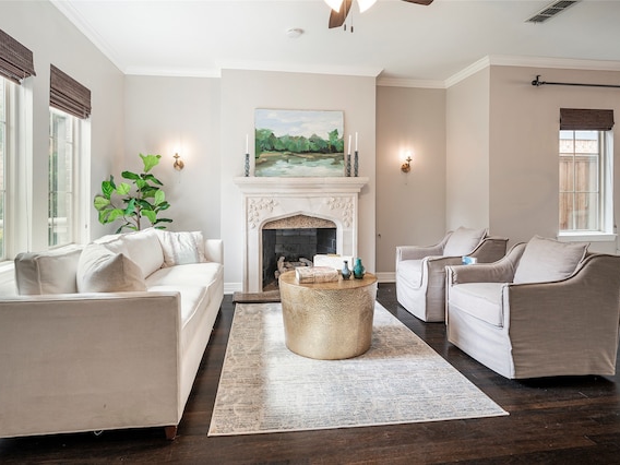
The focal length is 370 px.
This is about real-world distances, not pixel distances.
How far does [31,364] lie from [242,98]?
3.91 meters

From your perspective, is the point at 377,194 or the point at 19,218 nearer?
the point at 19,218

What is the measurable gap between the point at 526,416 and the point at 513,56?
4.30 m

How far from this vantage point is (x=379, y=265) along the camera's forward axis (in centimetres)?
549

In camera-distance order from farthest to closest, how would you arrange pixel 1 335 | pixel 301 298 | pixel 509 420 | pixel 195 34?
pixel 195 34, pixel 301 298, pixel 509 420, pixel 1 335

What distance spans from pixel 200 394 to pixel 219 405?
0.69 feet

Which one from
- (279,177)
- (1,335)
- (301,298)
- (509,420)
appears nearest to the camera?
(1,335)

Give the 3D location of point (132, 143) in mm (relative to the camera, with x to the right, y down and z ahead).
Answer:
(-2402, -1203, 4918)

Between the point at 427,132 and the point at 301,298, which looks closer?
the point at 301,298

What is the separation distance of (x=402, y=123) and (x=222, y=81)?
8.63 feet

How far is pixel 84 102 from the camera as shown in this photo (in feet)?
12.0

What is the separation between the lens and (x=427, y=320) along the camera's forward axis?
359 cm

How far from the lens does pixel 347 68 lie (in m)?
4.87

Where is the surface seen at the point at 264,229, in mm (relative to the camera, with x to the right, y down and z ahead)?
(-615, -37, 4945)

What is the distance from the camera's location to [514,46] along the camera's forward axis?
4.31 meters

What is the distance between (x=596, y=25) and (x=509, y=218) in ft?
7.19

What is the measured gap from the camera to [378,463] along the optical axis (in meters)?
1.65

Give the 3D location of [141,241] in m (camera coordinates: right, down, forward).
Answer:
(-1.54, 0.08, 3.32)

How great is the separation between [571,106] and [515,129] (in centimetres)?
88

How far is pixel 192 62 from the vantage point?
4707 mm

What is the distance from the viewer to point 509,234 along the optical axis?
478 cm

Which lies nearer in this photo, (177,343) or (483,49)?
(177,343)

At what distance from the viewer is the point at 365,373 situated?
2.47m
